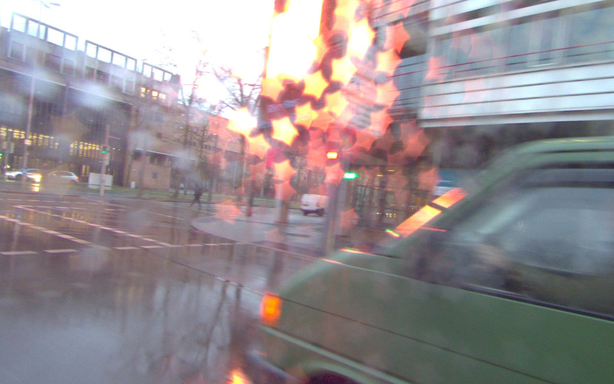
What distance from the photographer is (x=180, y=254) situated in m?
8.63

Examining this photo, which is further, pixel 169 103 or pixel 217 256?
pixel 169 103

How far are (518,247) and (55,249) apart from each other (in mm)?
8595

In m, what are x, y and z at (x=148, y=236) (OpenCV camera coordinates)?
(-4.73, 1.30, 10.98)

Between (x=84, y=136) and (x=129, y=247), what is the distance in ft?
171

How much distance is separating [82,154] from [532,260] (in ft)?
199

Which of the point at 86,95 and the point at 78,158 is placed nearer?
the point at 78,158

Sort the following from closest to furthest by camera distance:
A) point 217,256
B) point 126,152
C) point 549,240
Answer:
point 549,240 < point 217,256 < point 126,152

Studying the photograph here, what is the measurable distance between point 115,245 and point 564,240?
9566 millimetres

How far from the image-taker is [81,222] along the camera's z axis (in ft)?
40.2

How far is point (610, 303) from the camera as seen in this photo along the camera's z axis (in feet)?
6.88

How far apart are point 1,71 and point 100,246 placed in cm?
5492

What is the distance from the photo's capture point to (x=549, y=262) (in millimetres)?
1299

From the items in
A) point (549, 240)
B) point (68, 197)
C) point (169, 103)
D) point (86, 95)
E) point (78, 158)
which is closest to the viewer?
point (549, 240)

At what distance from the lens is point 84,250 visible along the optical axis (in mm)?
7755

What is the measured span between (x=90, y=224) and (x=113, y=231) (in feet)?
5.70

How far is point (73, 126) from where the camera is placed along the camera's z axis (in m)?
51.3

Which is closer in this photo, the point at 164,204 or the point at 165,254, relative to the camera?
the point at 165,254

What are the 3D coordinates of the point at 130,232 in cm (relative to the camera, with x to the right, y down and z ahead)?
(-549, 124, 1144)

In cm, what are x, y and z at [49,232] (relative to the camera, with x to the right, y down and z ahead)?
(-661, 101, 952)

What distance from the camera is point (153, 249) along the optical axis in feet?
29.3

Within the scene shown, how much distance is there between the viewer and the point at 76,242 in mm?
8723

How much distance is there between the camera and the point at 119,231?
11.6 m
